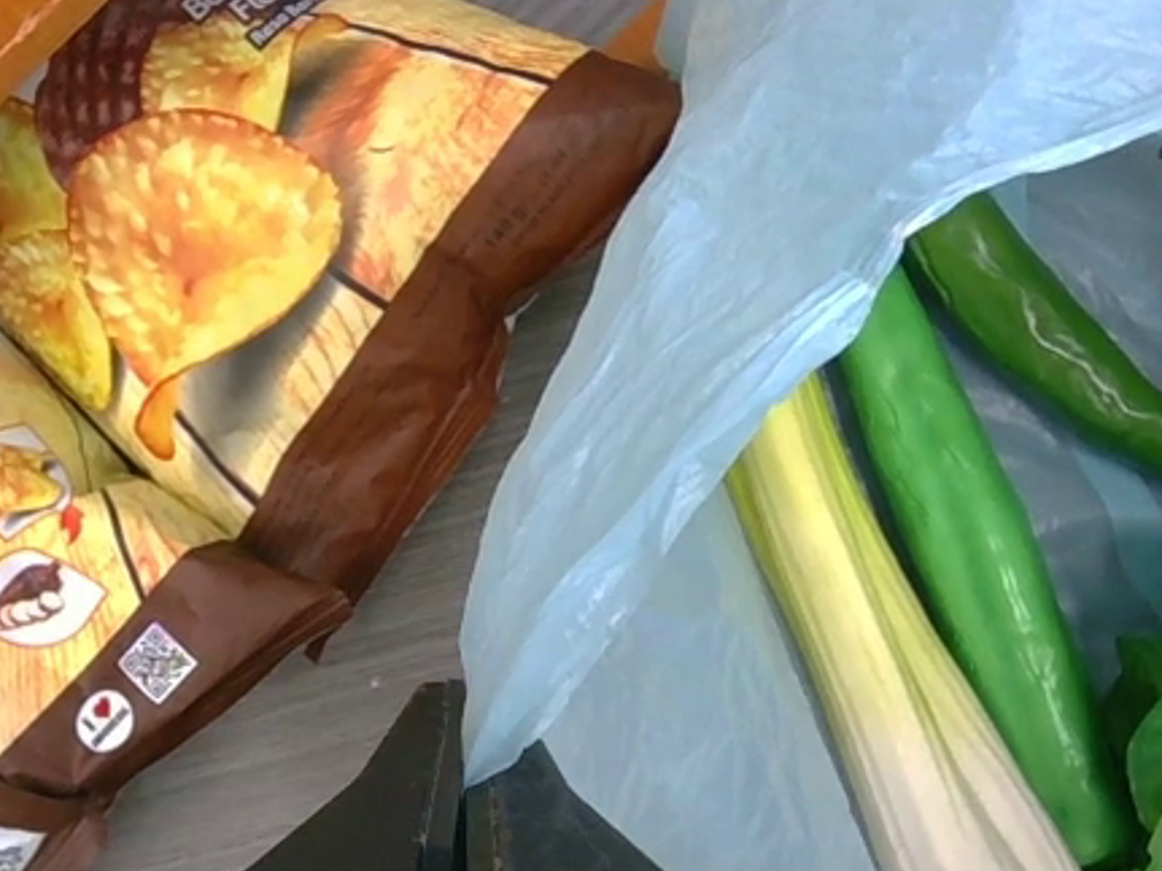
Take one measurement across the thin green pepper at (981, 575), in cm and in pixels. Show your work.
Physical size ≈ 2.8 cm
Opposite edges: (929, 598), (1038, 551)
Size in pixels = sqrt((1038 - 929)^2 + (598 - 551)^2) = 119 px
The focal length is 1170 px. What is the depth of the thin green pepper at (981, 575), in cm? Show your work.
Depth = focal length * physical size / size in pixels = 1170 * 2.8 / 119 = 27.5 cm
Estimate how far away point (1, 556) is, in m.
0.281
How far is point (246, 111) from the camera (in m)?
0.275
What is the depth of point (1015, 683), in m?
0.279
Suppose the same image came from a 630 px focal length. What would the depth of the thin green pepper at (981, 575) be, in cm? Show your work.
Depth = focal length * physical size / size in pixels = 630 * 2.8 / 119 = 14.8 cm
